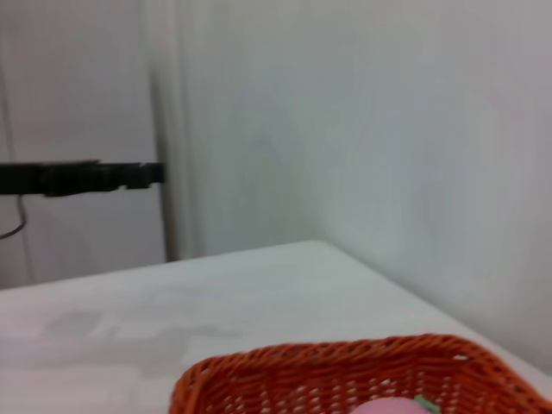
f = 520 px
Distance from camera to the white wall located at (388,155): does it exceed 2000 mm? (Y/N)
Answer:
N
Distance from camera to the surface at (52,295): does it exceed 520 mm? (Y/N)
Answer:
Y
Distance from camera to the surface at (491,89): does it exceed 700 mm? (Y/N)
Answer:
N
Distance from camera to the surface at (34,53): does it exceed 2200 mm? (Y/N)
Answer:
N
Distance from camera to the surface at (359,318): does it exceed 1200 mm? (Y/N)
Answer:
N
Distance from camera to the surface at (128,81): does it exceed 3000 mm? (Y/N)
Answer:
N
